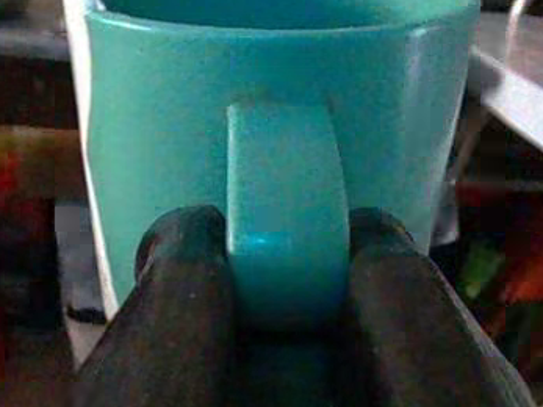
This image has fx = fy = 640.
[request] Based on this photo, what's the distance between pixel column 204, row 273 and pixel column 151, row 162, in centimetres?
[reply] 3.8 centimetres.
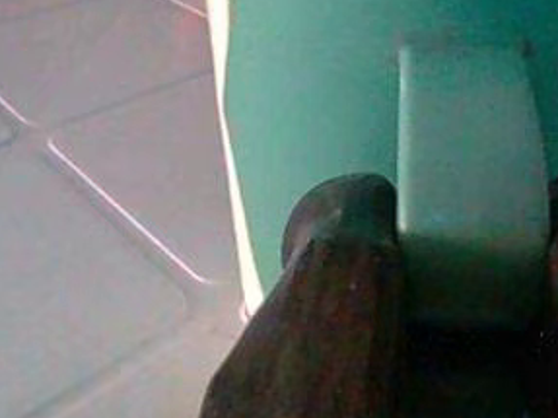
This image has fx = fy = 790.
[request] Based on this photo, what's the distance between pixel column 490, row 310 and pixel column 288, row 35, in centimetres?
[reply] 4.9 centimetres.
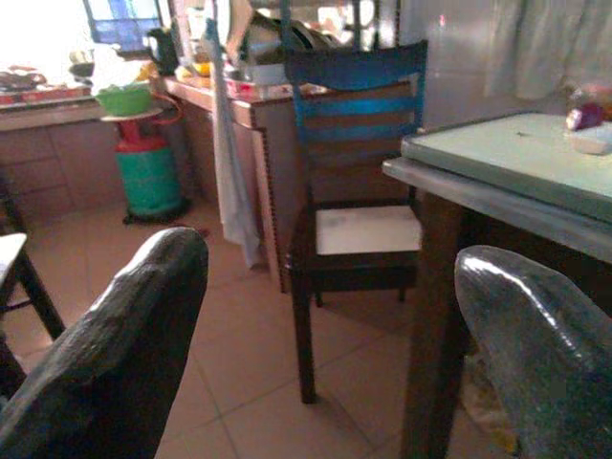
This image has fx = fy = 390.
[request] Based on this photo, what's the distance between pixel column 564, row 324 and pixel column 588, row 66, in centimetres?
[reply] 99.9 centimetres.
